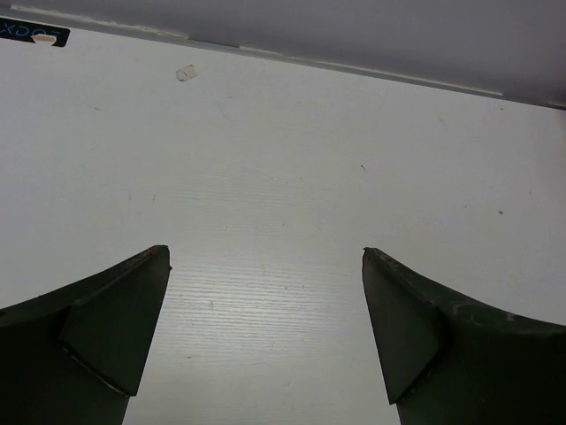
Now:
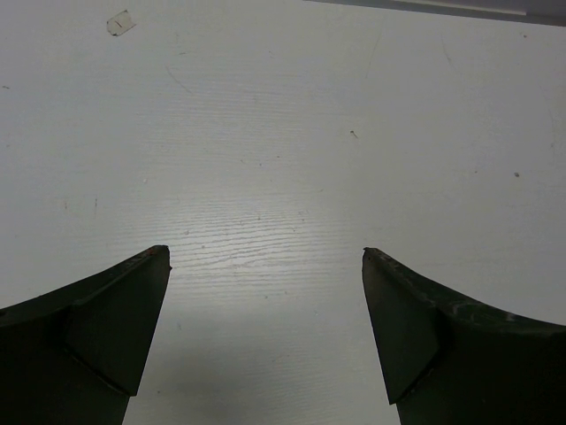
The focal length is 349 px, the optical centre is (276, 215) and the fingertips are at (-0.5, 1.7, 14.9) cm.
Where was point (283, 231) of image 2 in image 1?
[301, 237]
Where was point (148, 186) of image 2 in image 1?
[196, 190]
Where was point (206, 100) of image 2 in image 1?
[247, 131]
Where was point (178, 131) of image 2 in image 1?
[223, 151]
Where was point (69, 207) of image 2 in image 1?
[132, 200]
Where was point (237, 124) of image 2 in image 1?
[270, 151]
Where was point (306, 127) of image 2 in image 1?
[324, 158]
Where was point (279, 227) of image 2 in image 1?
[299, 233]
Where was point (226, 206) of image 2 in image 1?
[258, 212]
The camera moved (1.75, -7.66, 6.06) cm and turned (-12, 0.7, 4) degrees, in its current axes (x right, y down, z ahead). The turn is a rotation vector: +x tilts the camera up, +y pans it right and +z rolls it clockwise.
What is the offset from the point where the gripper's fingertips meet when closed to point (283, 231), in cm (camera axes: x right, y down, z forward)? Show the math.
Same point in image 1: (301, 237)
Lens distortion: small
Corrected for the turn = (301, 237) rotated by (12, -0.7, -4) degrees = (296, 162)
Disparity in y = 162 − 231 = -69 px
Pixels from centre = 162 − 215 = -53 px
Depth = (focal length × move down − pixels from centre × move ahead) ÷ disparity = (349 × (-7.66) − (-53) × 6.06) ÷ (-69) = (-2673.34 − (-321.18)) ÷ (-69) = -2352.16 ÷ (-69) = 34.1 cm
Right of the camera = (x − centre x) × depth ÷ focal length = (283 − 276) × 34.1 ÷ 349 = 0.7 cm
Down from the camera = (y − centre y) × depth ÷ focal length = (231 − 215) × 34.1 ÷ 349 = 1.6 cm
Offset = (right, down, depth) − fingertips = (0.7, 1.6, 34.1) − (-0.5, 1.7, 14.9) = (1.2, -0.1, 19.2) cm
Between the fingers? no
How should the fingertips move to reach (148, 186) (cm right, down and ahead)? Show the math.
Same point in image 1: (196, 190)
Lens distortion: small
Corrected for the turn = (196, 190) rotated by (12, -0.7, -4) degrees = (184, 120)
Disparity in y = 120 − 186 = -66 px
Pixels from centre = 120 − 215 = -95 px
Depth = (focal length × move down − pixels from centre × move ahead) ÷ disparity = (349 × (-7.66) − (-95) × 6.06) ÷ (-66) = (-2673.34 − (-575.7)) ÷ (-66) = -2097.64 ÷ (-66) = 31.8 cm
Right of the camera = (x − centre x) × depth ÷ focal length = (148 − 276) × 31.8 ÷ 349 = -11.7 cm
Down from the camera = (y − centre y) × depth ÷ focal length = (186 − 215) × 31.8 ÷ 349 = -2.6 cm
Offset = (right, down, depth) − fingertips = (-11.7, -2.6, 31.8) − (-0.5, 1.7, 14.9) = (-11.2, -4.3, 16.9) cm
Between the fingers? no
